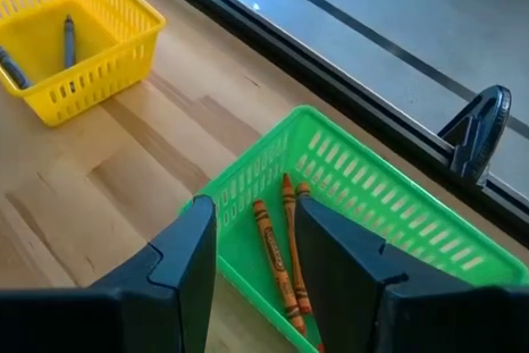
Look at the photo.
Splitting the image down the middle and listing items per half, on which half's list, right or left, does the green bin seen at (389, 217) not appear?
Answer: Left
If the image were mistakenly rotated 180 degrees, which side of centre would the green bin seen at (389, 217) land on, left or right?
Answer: Left
